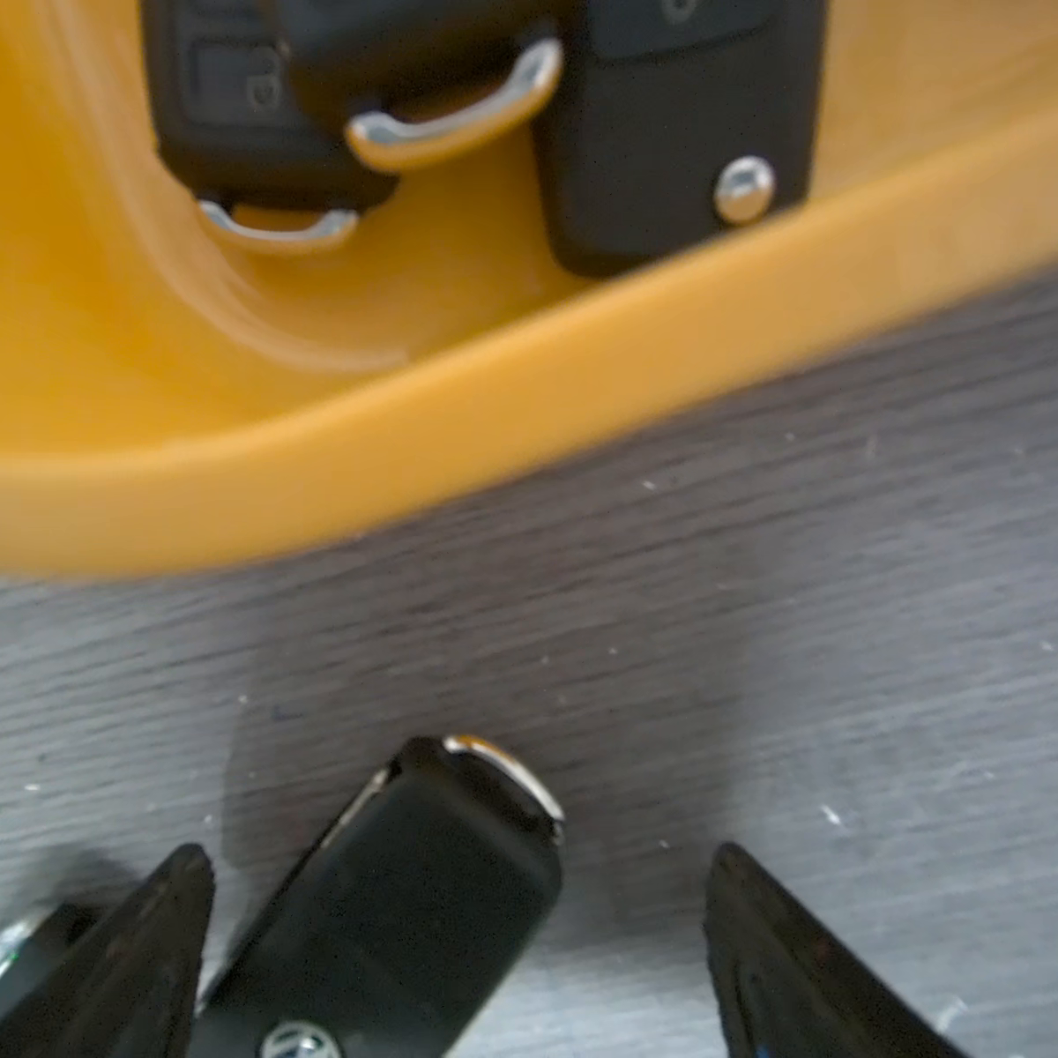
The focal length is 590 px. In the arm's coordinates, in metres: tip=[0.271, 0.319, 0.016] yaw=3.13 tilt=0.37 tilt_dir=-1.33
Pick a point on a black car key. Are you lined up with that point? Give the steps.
Black car key: at (413, 914)
Going straight down, the gripper lands at: (479, 870)
Error right in the picture ≈ -0.008 m
Error up in the picture ≈ 0.003 m
Picture right, in the arm's axes = (cos(yaw), sin(yaw)) = (cos(3.13), sin(3.13)) = (-1.000, 0.012)
Picture up, in the arm's axes = (-sin(yaw), cos(yaw)) = (-0.012, -1.000)
Move = error right × picture right + error up × picture up = -0.008 × (-1.000, 0.012) + 0.003 × (-0.012, -1.000) = (0.008, -0.003) m
New position = tip + move = (0.271, 0.319) + (0.008, -0.003) = (0.279, 0.316) m
Distance to move = √(0.008² + (-0.003)²) = 0.009 m
Lined up (within 0.02 m)? 0.009 < 0.02, so yes
